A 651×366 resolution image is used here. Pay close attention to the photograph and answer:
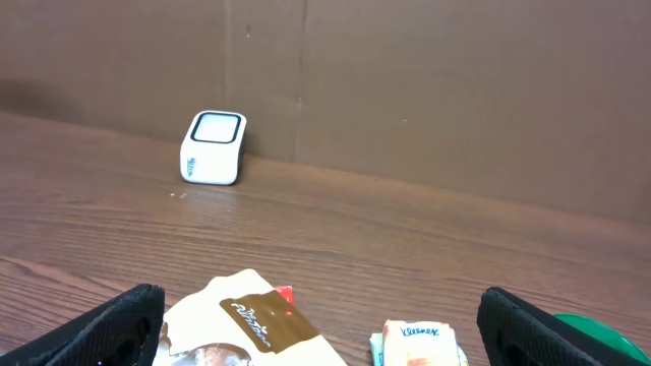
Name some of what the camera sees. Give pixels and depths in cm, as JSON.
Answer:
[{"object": "plain brown wall", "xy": [408, 82], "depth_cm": 54.7}]

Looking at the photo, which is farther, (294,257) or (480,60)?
(480,60)

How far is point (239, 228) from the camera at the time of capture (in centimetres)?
43.3

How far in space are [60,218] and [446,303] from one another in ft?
1.552

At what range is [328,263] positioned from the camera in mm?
388

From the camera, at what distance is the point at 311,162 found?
0.642 meters

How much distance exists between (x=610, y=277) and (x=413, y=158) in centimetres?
31.8

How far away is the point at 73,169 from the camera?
1.740 feet

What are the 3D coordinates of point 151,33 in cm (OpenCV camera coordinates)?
(-31.8, -27.6, 60.7)

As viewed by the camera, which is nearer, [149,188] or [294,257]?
[294,257]

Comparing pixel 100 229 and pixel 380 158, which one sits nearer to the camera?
pixel 100 229

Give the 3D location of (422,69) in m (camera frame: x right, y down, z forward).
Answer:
(0.162, -0.182, 0.534)

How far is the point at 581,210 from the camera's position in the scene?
1.881ft

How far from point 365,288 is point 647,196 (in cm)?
53.2

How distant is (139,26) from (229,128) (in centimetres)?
27.6

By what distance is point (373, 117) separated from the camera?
0.582 metres

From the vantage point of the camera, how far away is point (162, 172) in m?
0.552

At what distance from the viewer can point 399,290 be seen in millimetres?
360
